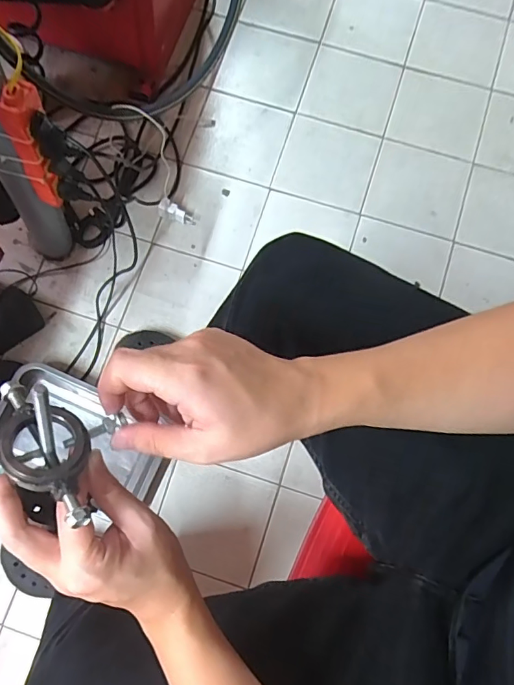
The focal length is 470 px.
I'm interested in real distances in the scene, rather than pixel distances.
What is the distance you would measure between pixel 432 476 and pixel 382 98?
111.0 cm

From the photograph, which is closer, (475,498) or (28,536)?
(28,536)

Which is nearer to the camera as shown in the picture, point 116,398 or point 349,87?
point 116,398

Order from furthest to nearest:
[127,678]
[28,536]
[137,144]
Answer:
[137,144] > [127,678] > [28,536]

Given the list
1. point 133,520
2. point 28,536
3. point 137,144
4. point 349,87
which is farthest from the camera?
point 349,87

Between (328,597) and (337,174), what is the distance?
0.98 m

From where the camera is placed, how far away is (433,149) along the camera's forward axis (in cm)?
123.6

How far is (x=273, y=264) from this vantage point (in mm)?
475

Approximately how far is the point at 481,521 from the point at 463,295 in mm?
806

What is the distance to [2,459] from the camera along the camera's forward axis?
22.5 centimetres

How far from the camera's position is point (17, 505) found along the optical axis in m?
0.24

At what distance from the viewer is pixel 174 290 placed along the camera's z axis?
1.00 meters

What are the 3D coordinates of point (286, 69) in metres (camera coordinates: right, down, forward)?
(0.049, -0.624, 1.271)

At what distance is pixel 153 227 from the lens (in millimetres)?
1045

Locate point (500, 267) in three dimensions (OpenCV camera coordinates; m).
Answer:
(0.501, -0.138, 1.139)

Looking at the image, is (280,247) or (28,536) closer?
(28,536)

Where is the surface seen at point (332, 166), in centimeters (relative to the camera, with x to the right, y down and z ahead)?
(14.9, -37.0, 116.9)

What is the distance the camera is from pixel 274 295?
1.477ft

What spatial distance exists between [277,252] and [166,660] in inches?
14.40

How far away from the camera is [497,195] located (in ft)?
4.02

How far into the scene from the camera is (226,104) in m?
1.21

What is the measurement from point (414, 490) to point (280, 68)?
1.16m

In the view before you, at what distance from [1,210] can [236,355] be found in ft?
2.68
